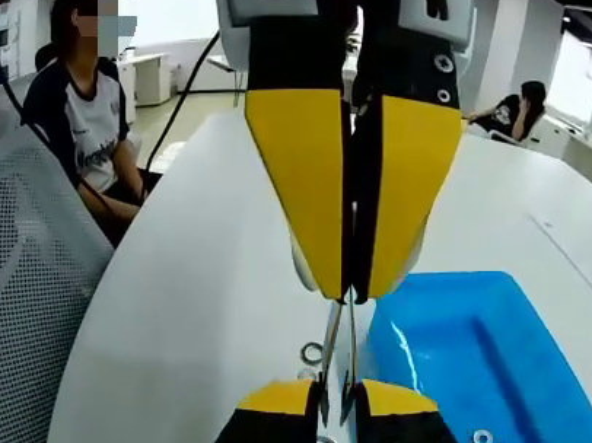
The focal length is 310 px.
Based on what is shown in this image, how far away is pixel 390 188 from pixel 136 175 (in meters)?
0.98

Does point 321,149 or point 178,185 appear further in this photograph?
point 178,185

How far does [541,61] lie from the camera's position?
110.83 inches

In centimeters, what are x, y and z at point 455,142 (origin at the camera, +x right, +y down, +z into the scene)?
(3.6, -1.9, 6.3)

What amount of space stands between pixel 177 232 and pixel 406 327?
0.782 feet

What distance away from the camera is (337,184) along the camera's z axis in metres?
0.06

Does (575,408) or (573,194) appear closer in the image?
(575,408)

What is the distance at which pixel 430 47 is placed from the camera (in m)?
0.07

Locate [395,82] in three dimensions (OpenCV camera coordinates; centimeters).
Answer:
(2.2, -3.3, 6.4)

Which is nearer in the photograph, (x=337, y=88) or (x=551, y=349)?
(x=337, y=88)

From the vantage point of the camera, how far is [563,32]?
2.69m

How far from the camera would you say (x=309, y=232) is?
0.07 m

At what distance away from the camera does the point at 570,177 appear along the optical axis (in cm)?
65.3

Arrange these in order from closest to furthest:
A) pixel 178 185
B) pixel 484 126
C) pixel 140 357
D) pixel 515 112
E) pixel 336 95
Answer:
pixel 336 95
pixel 140 357
pixel 178 185
pixel 515 112
pixel 484 126

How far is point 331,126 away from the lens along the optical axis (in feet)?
0.20

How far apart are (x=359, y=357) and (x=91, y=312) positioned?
0.721ft

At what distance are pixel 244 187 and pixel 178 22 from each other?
472.1cm

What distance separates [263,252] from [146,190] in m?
0.76

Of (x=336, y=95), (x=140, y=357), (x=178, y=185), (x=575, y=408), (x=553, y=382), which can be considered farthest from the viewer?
(x=178, y=185)

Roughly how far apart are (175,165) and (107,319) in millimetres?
289

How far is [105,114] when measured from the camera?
2.286 feet

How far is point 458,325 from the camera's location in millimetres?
218

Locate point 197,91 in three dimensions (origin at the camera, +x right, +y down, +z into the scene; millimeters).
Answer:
(-1557, -1997, 4289)
